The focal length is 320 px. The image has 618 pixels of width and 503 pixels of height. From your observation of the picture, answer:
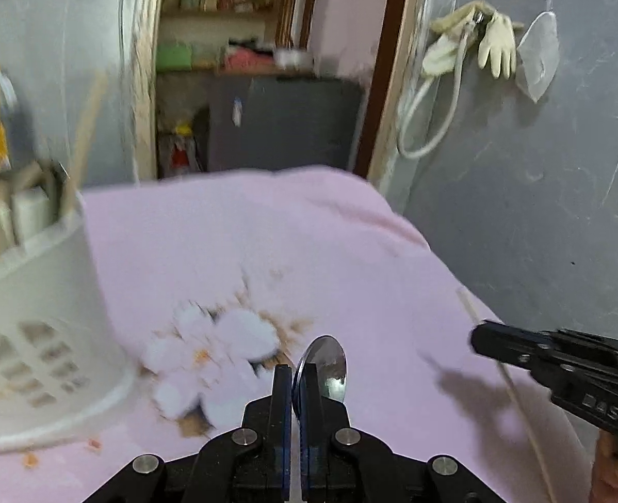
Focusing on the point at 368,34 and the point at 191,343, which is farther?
the point at 368,34

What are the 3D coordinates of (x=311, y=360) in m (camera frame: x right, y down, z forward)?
(0.001, 0.044, 0.122)

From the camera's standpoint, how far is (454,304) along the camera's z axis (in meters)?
0.283

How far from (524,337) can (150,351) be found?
246 mm

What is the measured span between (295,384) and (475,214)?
0.863 meters

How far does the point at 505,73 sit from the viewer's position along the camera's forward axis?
571 millimetres

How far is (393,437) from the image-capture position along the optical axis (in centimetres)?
16.9

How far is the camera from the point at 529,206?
0.650 metres

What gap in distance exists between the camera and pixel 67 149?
0.524 meters

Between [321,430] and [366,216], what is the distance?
32.9 centimetres

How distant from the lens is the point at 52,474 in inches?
3.89

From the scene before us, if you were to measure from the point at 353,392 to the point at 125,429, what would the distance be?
148 mm

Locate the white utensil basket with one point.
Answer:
[1, 336]

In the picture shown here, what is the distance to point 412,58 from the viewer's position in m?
0.766

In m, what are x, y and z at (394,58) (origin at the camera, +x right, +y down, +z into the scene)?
(0.262, -0.587, 0.803)

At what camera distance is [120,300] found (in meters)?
0.221

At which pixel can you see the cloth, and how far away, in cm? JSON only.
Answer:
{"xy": [341, 264], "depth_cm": 31.0}

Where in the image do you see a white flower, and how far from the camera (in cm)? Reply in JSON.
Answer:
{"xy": [212, 357], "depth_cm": 19.5}

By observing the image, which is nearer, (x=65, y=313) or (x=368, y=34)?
(x=65, y=313)

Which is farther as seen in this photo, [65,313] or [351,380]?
[351,380]

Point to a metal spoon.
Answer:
[324,366]
